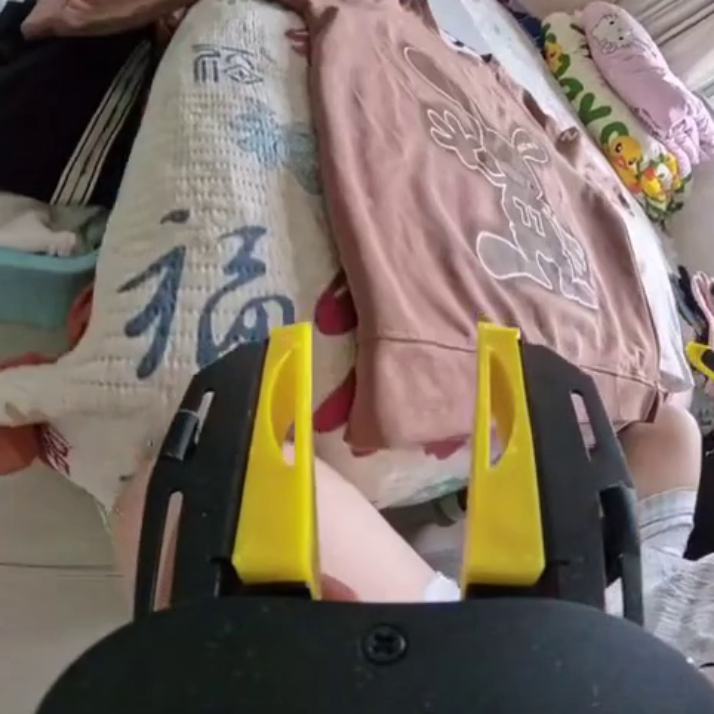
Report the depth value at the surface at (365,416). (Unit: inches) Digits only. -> 9.9
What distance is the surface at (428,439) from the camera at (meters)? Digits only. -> 0.279
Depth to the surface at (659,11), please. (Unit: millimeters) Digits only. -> 1444
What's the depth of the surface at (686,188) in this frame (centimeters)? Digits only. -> 150.4
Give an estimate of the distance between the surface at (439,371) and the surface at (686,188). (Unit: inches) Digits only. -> 83.2
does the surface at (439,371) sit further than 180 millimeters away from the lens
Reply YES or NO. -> YES
